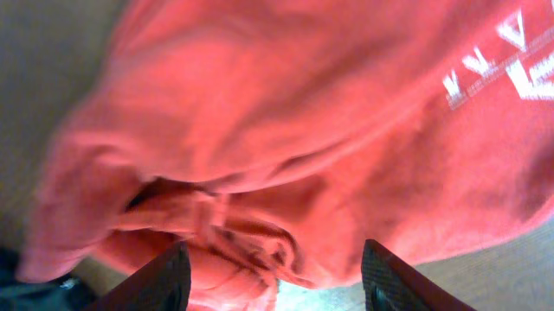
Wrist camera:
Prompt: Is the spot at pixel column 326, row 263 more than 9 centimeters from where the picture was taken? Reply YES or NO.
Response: YES

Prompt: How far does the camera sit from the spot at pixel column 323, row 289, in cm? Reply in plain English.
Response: The depth is 22.5 centimeters.

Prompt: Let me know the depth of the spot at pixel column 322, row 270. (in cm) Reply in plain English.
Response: Estimated at 19.4 centimeters.

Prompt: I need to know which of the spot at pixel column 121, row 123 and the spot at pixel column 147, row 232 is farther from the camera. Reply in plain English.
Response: Probably the spot at pixel column 147, row 232.

